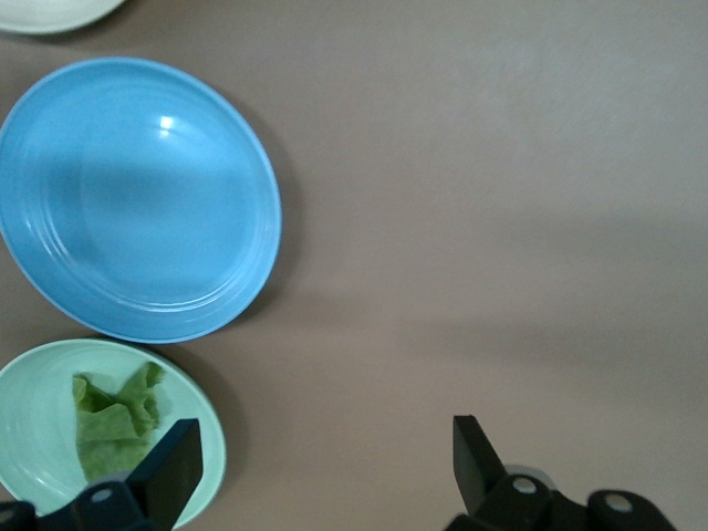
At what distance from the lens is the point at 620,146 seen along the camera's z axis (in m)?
0.31

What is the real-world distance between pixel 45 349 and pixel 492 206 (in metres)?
0.36

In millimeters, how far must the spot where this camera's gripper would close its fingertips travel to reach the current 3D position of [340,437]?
234

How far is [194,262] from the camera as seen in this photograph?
32.4cm

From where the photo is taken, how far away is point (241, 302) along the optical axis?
31.4 centimetres

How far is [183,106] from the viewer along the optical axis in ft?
0.95

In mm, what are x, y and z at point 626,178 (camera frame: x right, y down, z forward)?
(199, -65, 313)

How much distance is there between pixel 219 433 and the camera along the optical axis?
34.6 centimetres

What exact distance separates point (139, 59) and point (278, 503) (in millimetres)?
385

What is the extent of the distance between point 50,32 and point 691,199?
46.1cm

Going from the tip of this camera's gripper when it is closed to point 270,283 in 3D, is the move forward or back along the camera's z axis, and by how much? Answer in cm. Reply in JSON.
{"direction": "forward", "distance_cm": 17.4}

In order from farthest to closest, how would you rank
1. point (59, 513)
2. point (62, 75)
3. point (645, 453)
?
point (645, 453)
point (62, 75)
point (59, 513)

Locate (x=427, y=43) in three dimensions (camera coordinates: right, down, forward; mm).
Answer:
(48, -151, 288)

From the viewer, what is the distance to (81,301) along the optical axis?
0.32 m

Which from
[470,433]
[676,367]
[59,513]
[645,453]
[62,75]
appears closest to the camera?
[59,513]

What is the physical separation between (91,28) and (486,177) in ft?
0.96

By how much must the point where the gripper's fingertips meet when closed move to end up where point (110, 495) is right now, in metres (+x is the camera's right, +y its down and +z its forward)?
(-0.049, -0.005, -0.061)

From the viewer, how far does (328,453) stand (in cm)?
38.5

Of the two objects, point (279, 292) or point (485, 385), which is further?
point (485, 385)

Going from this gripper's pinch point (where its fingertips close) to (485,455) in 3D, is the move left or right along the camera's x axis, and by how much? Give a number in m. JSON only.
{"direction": "right", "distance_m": 0.047}

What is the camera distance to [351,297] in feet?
1.12

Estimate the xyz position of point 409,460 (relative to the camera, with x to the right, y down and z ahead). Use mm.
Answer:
(48, 175, 386)

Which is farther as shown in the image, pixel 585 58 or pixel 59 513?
pixel 585 58

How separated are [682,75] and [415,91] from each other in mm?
184

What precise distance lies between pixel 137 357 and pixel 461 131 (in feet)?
1.00

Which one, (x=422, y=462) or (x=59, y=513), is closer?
(x=59, y=513)

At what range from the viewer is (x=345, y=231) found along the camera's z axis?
32.6 centimetres
